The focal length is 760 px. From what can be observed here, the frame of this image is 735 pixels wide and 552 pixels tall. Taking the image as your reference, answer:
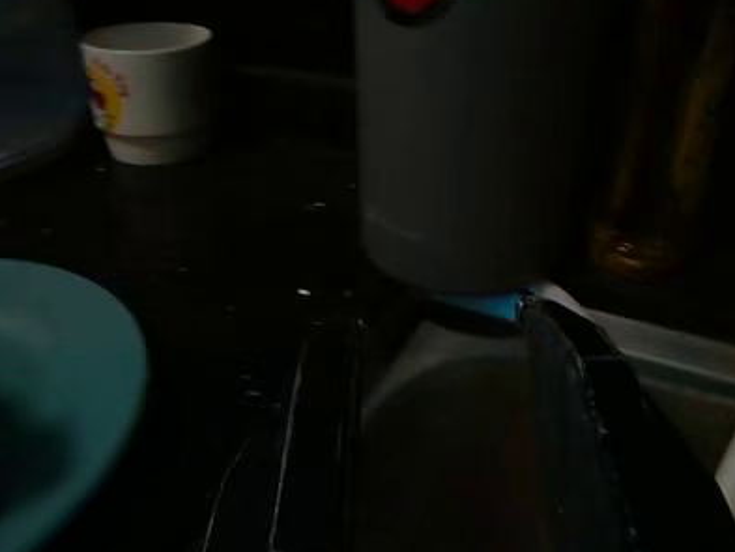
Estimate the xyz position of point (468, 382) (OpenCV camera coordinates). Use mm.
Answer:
(49, 51, 376)

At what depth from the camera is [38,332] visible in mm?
319

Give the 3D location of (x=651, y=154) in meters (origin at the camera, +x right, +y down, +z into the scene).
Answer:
(0.136, -0.059, 0.354)

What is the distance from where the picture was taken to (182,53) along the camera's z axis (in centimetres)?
47.1

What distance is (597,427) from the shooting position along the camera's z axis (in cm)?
8.0

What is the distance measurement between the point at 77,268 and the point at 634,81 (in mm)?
293

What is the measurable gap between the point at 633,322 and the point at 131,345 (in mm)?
233

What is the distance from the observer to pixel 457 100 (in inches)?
12.56

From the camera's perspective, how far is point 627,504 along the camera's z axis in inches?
2.79

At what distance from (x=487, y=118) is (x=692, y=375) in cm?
15.7

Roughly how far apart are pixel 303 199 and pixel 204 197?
0.202 ft

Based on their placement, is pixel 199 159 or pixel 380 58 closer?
pixel 380 58

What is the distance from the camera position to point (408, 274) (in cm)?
38.1

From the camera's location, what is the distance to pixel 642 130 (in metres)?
0.35

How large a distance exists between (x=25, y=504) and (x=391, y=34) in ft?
0.74

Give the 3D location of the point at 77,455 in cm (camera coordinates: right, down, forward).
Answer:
(-9.9, 6.1, 26.3)

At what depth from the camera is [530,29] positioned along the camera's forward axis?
29.8 cm

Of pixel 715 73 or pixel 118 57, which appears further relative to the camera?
pixel 118 57

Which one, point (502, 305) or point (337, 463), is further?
point (502, 305)

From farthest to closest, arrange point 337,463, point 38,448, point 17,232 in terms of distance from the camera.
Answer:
point 17,232 > point 38,448 > point 337,463

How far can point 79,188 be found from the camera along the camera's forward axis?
47.4cm

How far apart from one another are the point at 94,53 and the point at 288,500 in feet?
1.51

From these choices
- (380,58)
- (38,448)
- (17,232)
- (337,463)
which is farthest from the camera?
(17,232)
